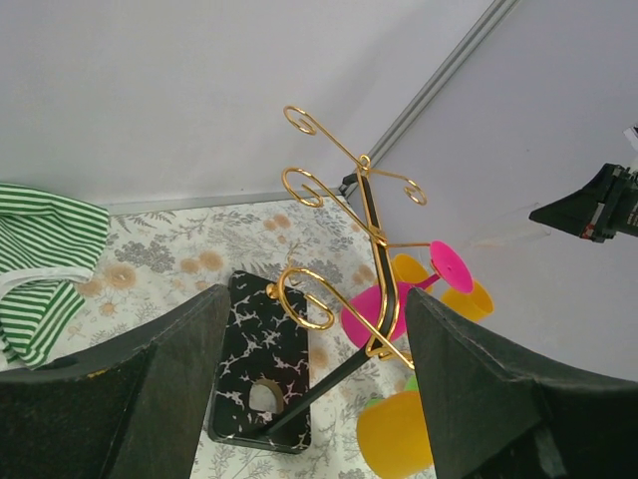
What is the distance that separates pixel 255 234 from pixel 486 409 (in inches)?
27.22

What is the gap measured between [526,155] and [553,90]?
0.422 ft

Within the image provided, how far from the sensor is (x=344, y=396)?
0.619 meters

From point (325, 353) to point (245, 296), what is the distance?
0.168 m

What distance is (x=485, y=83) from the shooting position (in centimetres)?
82.5

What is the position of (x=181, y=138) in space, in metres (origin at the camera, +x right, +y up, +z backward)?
(-0.213, 0.163, -0.590)

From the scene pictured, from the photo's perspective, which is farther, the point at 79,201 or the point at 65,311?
the point at 79,201

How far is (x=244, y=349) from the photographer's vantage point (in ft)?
1.800

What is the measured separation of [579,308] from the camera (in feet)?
2.538

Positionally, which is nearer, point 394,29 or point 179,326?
point 179,326

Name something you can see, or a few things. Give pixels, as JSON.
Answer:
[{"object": "wine glass rack", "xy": [384, 261]}]

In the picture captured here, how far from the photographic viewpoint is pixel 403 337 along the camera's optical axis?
791 millimetres

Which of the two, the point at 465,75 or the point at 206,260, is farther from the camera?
the point at 465,75

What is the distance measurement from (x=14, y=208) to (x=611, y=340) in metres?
1.014

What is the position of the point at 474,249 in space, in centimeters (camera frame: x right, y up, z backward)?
(35.3, -1.2, -89.4)

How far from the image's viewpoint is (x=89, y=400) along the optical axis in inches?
2.38

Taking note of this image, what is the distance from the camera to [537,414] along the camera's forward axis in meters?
0.057

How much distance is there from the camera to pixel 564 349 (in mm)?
802
